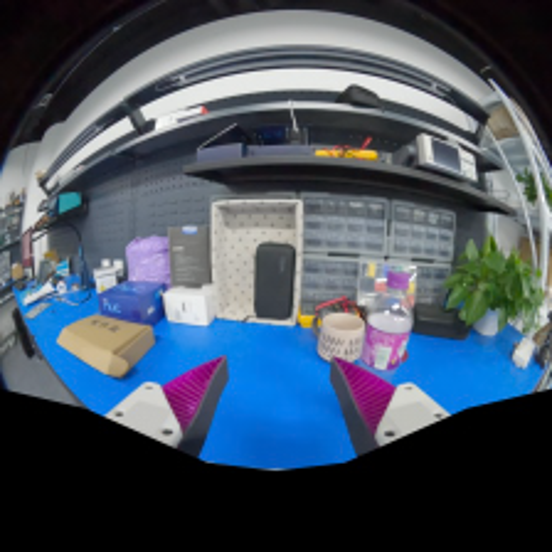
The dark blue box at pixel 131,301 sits 485mm from the camera.
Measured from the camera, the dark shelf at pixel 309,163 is 468mm away.
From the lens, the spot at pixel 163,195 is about 843mm away.
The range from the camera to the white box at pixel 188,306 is 582mm.
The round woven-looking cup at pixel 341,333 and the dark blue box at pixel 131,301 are 527mm apart.
